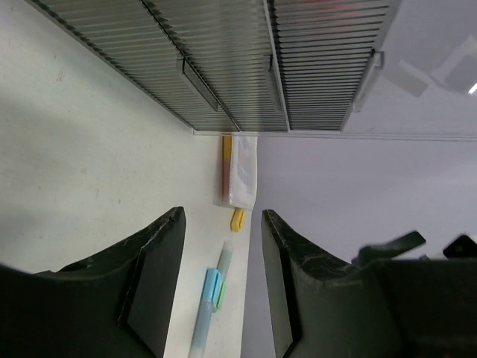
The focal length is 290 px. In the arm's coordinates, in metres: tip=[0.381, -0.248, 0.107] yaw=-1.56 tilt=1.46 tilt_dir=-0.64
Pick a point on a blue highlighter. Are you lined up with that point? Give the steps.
Blue highlighter: pixel (203, 306)
Where the gripper would land if lowered vertically: (73, 211)
Gap right in the image ≈ 0.226 m
Gap up in the image ≈ -0.140 m
Image right, in the arm's axes = (cos(yaw), sin(yaw)) = (cos(-1.56), sin(-1.56)) = (0.011, -1.000)
Image up, in the arm's axes = (-sin(yaw), cos(yaw)) = (1.000, 0.011)
Move = gap right * image right + gap up * image up = 0.226 * (0.011, -1.000) + (-0.140) * (1.000, 0.011) = (-0.138, -0.228) m
New position = tip + move = (0.381, -0.248) + (-0.138, -0.228) = (0.243, -0.476) m
Distance to move = sqrt((-0.138)^2 + (-0.228)^2) = 0.267 m
Lined up (within 0.02 m)? 0.267 >= 0.02, so no
